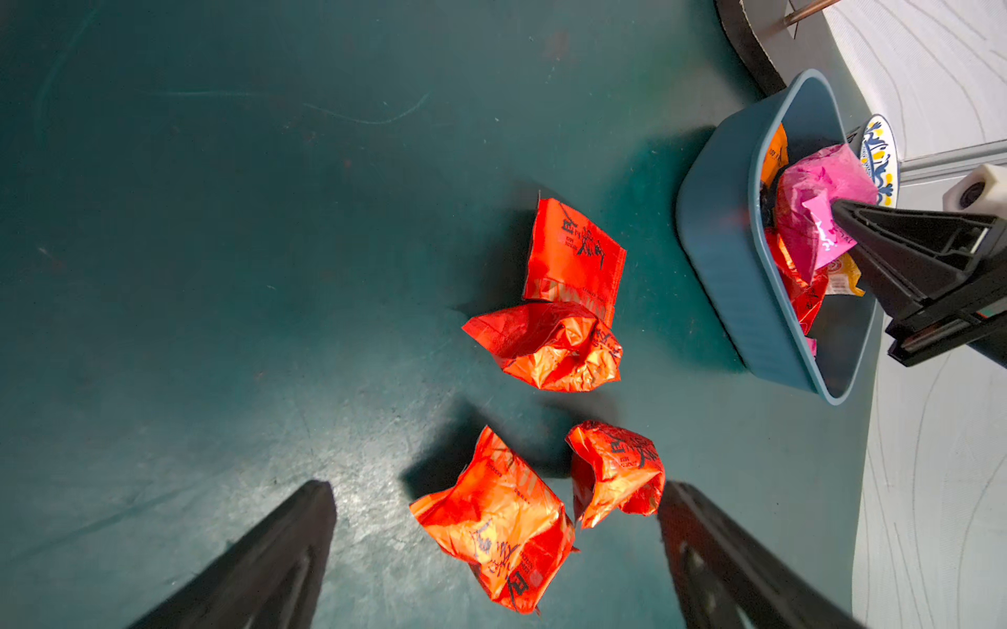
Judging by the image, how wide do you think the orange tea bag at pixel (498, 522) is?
~0.068 m.

